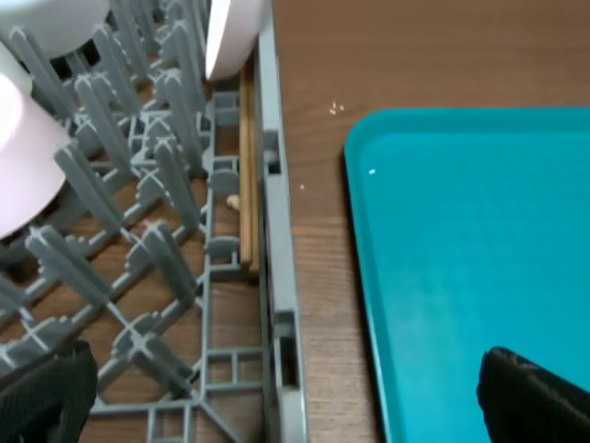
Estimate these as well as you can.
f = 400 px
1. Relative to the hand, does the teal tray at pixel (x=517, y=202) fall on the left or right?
right
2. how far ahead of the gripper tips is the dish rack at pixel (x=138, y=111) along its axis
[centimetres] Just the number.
25.4
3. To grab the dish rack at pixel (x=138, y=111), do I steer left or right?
left
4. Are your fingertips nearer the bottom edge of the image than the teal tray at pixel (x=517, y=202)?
yes
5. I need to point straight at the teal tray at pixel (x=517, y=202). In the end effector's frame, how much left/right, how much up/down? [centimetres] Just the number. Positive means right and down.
[17.1, 4.7]
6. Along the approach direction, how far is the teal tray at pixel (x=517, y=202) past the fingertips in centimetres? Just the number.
20.5
